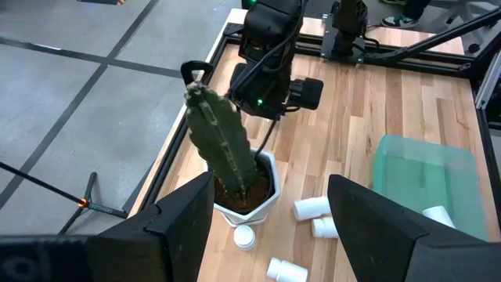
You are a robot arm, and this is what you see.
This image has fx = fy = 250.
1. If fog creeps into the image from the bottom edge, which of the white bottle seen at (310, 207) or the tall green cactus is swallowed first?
The white bottle.
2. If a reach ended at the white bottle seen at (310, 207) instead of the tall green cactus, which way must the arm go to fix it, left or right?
Left.
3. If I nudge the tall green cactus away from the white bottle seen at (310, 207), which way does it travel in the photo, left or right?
Left.
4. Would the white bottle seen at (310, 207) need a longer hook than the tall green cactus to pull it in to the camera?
Yes.
